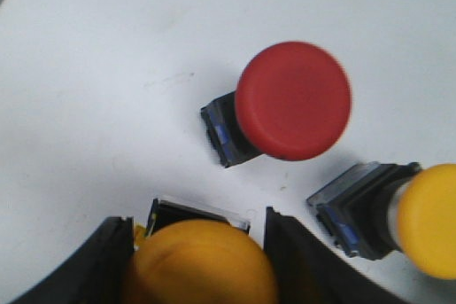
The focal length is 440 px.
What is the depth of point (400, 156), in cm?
22.1
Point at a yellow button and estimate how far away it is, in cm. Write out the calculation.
Location: (439, 205)
Opposite edges: (438, 165), (438, 276)
Size in pixels = 276 - 165 = 111 px
Real size ~ 3.5 cm
Depth = focal length * real size / size in pixels = 440 * 3.5 / 111 = 13.9 cm
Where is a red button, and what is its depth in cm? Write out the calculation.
Location: (294, 88)
Opposite edges: (293, 42), (293, 159)
Size in pixels = 159 - 42 = 117 px
Real size ~ 3.6 cm
Depth = focal length * real size / size in pixels = 440 * 3.6 / 117 = 13.5 cm
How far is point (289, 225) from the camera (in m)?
0.105
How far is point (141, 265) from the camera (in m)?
0.100
